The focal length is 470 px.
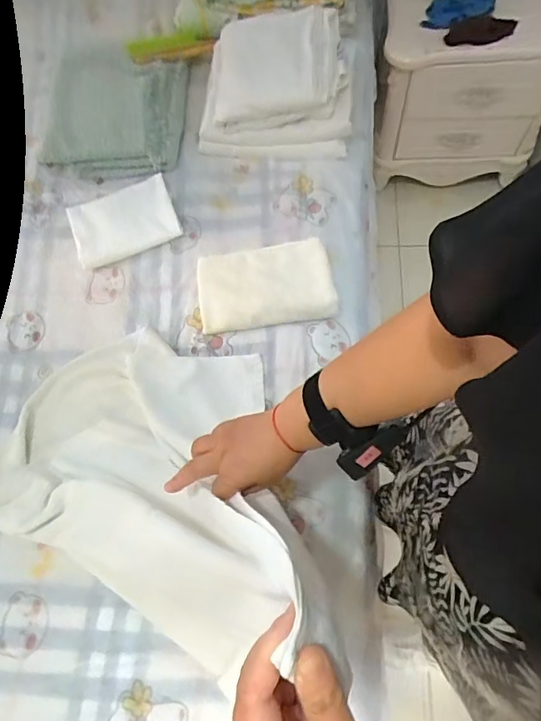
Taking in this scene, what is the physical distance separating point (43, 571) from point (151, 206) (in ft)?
2.183

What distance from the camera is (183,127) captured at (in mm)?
971

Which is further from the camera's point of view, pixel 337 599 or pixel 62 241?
pixel 62 241

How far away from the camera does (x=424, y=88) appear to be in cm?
108.6

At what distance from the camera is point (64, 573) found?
0.729m

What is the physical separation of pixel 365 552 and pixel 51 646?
0.497m

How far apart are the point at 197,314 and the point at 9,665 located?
612mm

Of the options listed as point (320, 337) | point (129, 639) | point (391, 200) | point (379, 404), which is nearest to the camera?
point (379, 404)

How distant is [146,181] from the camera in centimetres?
91.5

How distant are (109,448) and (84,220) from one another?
0.455 meters

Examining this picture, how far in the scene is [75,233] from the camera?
92.7 cm

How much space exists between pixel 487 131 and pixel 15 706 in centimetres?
151.4

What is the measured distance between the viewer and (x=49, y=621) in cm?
71.4

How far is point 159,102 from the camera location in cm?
93.9

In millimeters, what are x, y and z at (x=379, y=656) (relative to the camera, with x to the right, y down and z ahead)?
(158, 430, 685)

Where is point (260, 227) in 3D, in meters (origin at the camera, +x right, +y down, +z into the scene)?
(-0.020, -0.271, 0.963)

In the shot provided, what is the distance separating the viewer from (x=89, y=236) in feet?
3.021

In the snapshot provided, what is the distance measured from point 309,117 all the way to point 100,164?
431 mm

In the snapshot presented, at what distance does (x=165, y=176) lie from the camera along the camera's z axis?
94.4 centimetres

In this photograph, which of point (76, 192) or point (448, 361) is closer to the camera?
point (448, 361)

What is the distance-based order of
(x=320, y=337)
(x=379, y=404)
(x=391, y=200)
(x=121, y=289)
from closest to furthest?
(x=379, y=404) → (x=320, y=337) → (x=121, y=289) → (x=391, y=200)

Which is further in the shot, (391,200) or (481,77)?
(391,200)

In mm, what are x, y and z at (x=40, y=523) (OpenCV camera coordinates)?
(-358, 253, 733)
